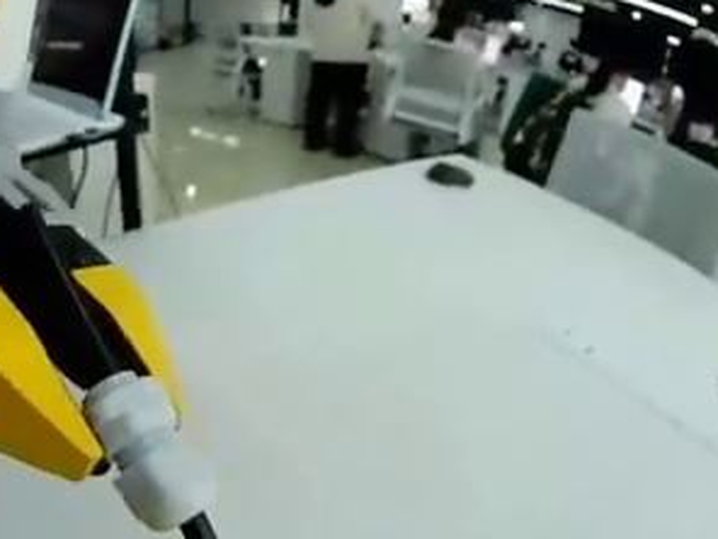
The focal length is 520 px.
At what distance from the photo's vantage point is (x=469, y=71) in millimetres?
2706

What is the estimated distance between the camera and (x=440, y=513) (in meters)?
0.32

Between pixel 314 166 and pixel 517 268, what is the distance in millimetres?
2861

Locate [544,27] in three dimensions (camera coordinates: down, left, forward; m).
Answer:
(-2.770, -2.274, 5.196)

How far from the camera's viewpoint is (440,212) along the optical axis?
0.84m

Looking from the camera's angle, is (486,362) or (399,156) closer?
(486,362)

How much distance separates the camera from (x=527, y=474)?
0.37 m

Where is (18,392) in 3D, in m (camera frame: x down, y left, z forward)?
(0.021, 0.061, 0.076)

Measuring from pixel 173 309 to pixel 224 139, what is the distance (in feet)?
11.52

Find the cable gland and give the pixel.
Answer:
(134, 435)

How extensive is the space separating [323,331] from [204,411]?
155 mm

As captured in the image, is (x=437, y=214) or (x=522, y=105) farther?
(x=522, y=105)

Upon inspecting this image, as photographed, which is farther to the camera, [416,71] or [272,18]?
[272,18]

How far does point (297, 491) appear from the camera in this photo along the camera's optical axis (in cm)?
31.7

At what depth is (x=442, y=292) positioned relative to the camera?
0.60 metres

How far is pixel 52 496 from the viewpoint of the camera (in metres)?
0.26

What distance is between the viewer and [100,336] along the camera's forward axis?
106 mm

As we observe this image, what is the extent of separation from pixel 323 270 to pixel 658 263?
706 mm
